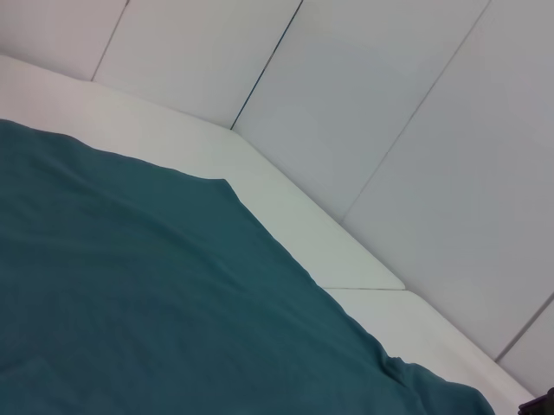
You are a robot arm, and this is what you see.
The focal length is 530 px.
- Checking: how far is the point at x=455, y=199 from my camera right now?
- 91.8 cm.
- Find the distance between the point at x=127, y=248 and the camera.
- 53.5 cm.
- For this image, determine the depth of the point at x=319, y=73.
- 111.8 cm.
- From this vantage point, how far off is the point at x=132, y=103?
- 99.7 cm.
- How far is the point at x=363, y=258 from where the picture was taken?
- 95.2 cm.
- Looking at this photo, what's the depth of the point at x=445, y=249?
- 92.1 cm.
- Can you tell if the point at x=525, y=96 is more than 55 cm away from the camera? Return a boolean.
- True
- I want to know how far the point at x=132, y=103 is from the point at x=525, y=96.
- 68.4 cm.
